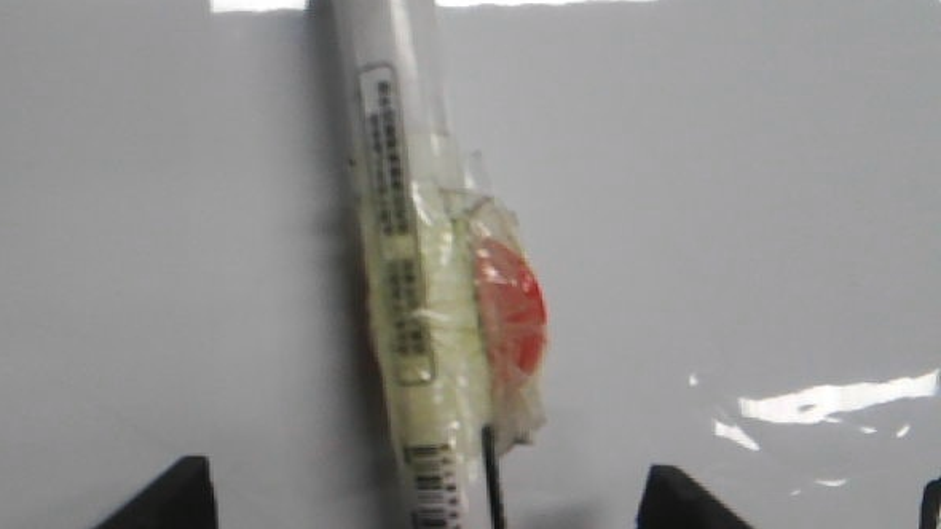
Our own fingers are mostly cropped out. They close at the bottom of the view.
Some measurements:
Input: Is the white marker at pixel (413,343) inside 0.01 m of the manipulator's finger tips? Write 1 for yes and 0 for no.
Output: 0
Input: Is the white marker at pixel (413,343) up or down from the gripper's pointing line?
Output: up
